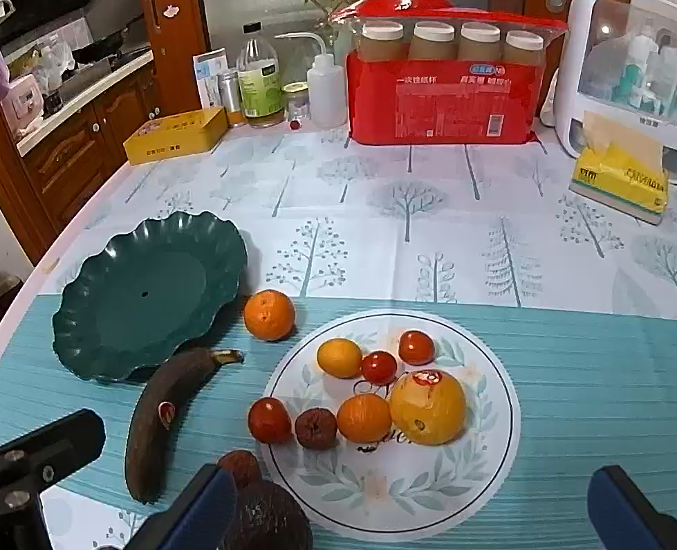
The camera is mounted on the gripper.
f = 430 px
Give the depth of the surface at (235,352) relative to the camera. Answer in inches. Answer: Approximately 14.1 in
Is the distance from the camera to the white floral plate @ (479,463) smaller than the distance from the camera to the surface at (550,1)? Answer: Yep
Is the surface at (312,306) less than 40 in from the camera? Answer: Yep
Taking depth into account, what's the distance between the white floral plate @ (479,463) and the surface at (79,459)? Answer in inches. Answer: Approximately 10.1 in
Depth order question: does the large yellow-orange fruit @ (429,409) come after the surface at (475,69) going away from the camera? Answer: Nope
